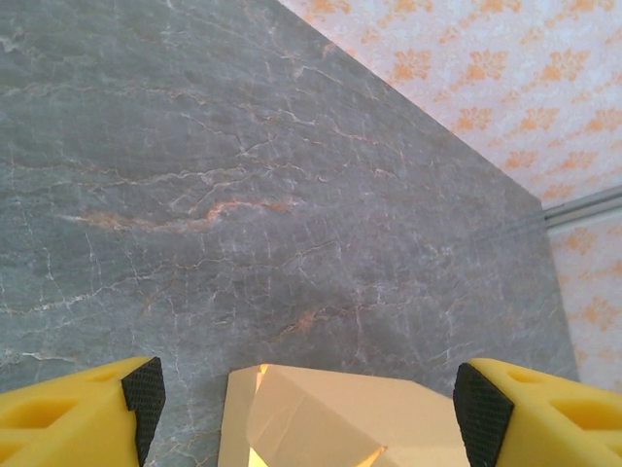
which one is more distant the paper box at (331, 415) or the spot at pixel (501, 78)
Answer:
the spot at pixel (501, 78)
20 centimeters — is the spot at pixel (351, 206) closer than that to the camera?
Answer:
no
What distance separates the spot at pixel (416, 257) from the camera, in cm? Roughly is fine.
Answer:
around 43 centimeters
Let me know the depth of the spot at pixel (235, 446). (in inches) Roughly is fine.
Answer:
around 9 inches
